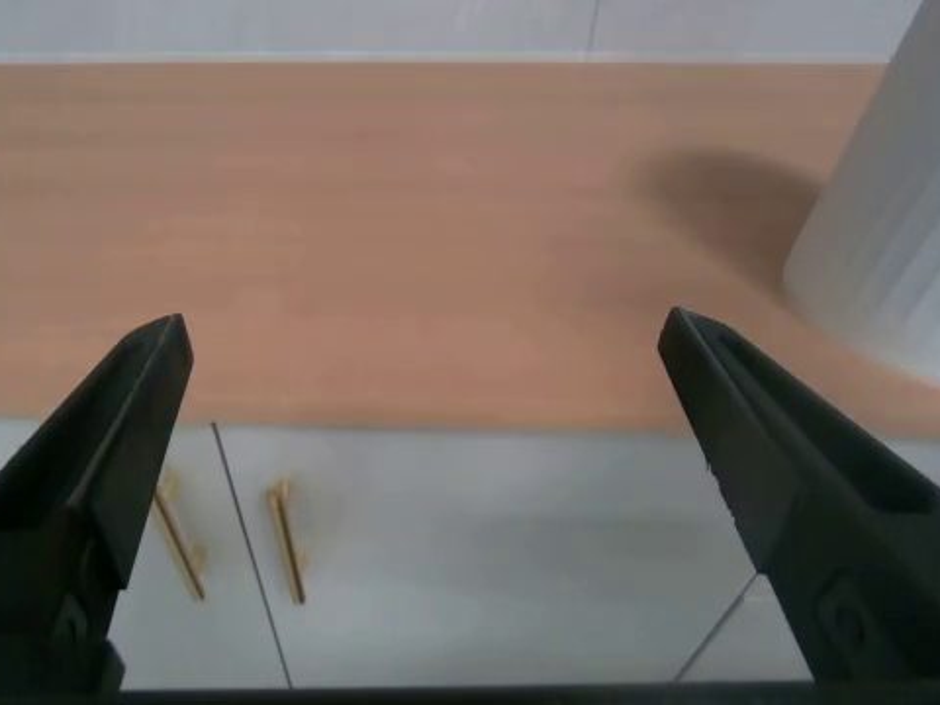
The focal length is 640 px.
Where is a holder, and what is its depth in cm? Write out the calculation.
Position in the image: (913, 216)
Opposite edges: (896, 47), (896, 367)
Size in pixels = 367 - 47 = 320 px
Physical size: about 16.7 cm
Distance from the camera = focal length * physical size / size in pixels = 640 * 16.7 / 320 = 33.4 cm
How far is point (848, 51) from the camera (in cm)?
75.5
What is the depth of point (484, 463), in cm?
38.8
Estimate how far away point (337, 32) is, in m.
0.772
